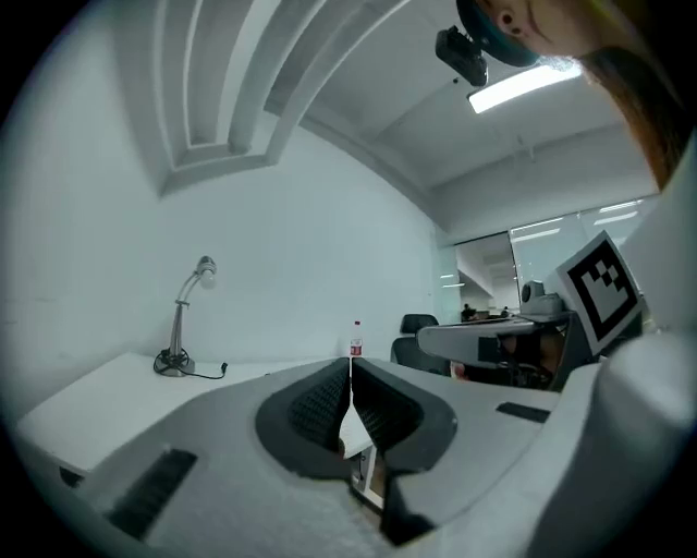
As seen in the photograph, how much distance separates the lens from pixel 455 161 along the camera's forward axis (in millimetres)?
2030

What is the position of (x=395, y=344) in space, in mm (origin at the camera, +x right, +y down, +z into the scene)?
(371, 538, 1246)

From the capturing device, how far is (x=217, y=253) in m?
0.633

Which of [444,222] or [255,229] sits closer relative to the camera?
[255,229]

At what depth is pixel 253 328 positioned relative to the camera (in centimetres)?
68.7

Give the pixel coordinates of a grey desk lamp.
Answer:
[180,326]

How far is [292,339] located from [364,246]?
797 millimetres

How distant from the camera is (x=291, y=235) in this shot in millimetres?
871

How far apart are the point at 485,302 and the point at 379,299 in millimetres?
6226

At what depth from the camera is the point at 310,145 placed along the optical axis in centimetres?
103.3

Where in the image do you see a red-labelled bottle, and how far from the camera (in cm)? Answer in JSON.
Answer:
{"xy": [356, 340], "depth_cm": 87.7}

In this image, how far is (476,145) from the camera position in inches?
65.62

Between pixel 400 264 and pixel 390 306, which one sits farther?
pixel 400 264

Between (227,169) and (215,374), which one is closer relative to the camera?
(215,374)

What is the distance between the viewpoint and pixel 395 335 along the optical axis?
4.226 feet

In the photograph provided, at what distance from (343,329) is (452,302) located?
6.022ft

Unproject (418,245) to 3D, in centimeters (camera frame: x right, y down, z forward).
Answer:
(76.6, -36.2, 173.2)

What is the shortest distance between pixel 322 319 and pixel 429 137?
2682mm

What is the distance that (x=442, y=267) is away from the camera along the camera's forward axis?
205.4 cm
